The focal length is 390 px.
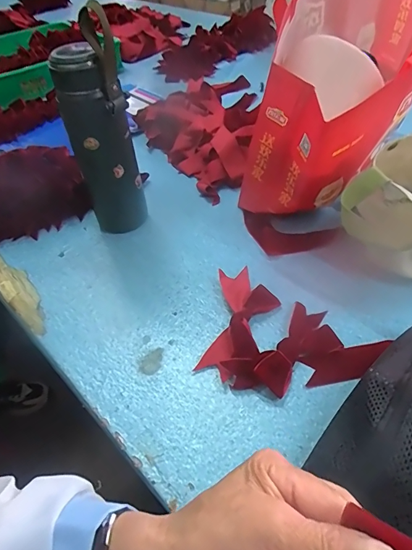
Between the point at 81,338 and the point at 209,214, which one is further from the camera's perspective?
the point at 209,214

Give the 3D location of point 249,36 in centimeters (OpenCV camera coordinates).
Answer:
(13.0, -69.9, 115.8)

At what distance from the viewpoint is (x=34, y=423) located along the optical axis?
1.190m

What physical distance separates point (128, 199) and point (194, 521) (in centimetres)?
48.9

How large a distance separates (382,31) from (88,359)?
2.291 feet

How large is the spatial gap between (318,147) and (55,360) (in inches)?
15.31

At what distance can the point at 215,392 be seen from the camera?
16.13 inches

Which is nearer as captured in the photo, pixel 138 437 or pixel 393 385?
pixel 393 385

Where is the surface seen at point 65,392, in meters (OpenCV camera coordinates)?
(-0.449, 0.375, 1.227)

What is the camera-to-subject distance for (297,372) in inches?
16.44

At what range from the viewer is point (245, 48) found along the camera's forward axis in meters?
1.173

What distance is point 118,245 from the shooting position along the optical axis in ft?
2.005

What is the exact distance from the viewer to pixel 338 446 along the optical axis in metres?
0.311

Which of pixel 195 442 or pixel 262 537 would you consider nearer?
pixel 262 537

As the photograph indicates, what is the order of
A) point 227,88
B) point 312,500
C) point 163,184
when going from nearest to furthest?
point 312,500 → point 163,184 → point 227,88

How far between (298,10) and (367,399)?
1.685 ft

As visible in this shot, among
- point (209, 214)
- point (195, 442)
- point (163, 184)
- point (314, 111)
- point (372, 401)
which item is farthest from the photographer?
point (163, 184)

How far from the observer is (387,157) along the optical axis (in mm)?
471

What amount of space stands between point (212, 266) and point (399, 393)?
0.306 m

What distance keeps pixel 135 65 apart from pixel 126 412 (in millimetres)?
1049

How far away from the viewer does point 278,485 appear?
0.209m

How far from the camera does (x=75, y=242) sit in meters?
0.621

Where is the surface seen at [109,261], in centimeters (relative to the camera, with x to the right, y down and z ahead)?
(-14.5, -2.0, 58.3)
